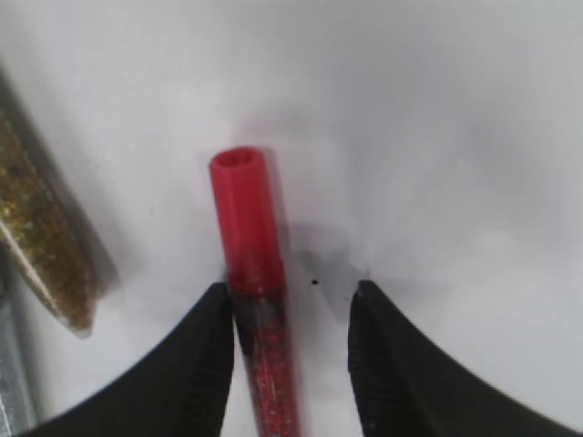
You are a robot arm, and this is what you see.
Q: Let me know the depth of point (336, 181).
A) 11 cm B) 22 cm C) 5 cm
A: A
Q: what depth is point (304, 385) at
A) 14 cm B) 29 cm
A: A
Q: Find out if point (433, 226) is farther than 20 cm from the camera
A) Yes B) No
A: B
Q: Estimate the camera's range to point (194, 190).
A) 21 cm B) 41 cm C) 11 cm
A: C
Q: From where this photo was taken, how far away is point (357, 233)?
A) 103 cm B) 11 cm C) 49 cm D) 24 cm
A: B
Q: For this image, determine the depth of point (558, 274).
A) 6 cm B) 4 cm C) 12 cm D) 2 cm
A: C
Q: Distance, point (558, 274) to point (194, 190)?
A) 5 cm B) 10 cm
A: B
